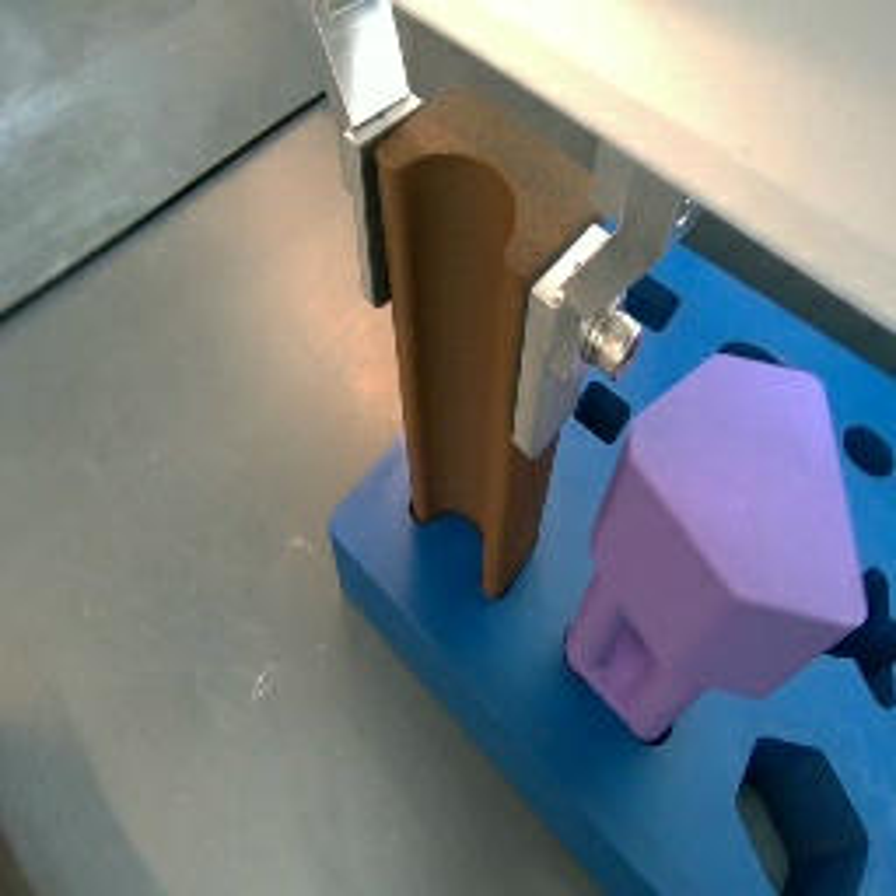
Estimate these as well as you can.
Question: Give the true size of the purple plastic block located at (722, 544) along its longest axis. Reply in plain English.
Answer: At full length, the purple plastic block located at (722, 544) measures close to 3.8 inches.

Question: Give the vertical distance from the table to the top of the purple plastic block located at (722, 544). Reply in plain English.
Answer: The top of the purple plastic block located at (722, 544) is 5.9 inches above the table.

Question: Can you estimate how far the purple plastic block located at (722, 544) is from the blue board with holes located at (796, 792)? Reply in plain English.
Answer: In the real scene, the blue board with holes located at (796, 792) and the purple plastic block located at (722, 544) are separated by 5.9 inches, point to point.

